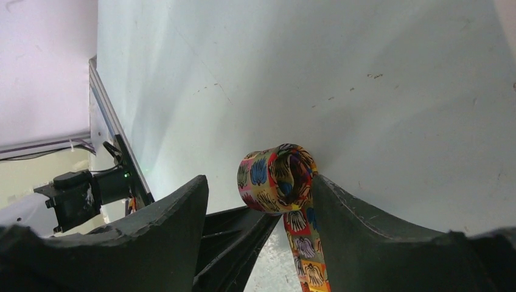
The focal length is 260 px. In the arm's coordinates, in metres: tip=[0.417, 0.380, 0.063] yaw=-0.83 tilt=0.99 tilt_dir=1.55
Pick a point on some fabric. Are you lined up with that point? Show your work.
Fabric: at (276, 170)
Going straight down, the gripper lands at: (305, 161)
Offset right in the picture ≈ -0.006 m
Offset up in the picture ≈ -0.002 m
Picture right, in the arm's axes = (cos(yaw), sin(yaw)) = (cos(-0.83), sin(-0.83)) = (0.675, -0.738)
Picture up, in the arm's axes = (-sin(yaw), cos(yaw)) = (0.738, 0.675)
Move = offset right × picture right + offset up × picture up = -0.006 × (0.675, -0.738) + (-0.002) × (0.738, 0.675) = (-0.006, 0.003) m
New position = tip + move = (0.417, 0.380) + (-0.006, 0.003) = (0.411, 0.383) m
Length of the move = √((-0.006)² + 0.003²) = 0.007 m
Lined up (within 0.02 m)? 0.007 < 0.02, so yes
